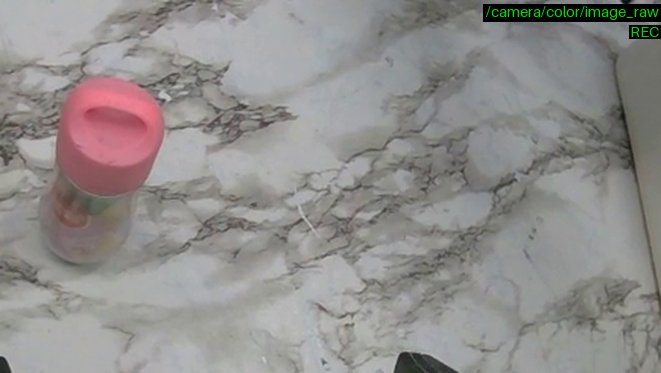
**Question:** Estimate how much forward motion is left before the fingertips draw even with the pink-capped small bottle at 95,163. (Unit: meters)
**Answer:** about 0.124 m

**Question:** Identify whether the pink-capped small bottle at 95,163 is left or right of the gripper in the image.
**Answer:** left

